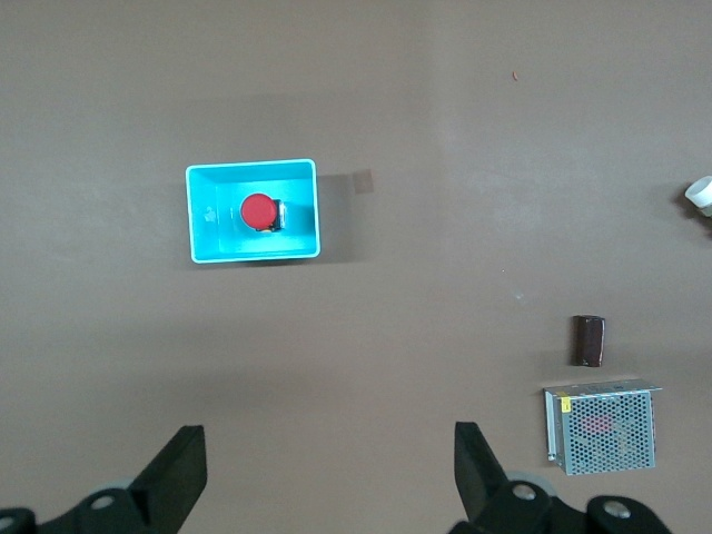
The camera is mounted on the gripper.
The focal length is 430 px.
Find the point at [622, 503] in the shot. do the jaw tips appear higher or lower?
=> higher
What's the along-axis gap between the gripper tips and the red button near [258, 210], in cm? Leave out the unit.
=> 31.1
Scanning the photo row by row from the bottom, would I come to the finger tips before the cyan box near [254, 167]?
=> yes
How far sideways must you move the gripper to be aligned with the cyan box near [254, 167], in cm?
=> 10.8 left
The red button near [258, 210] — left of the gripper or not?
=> yes
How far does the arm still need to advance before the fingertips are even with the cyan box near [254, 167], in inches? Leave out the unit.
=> 13.1
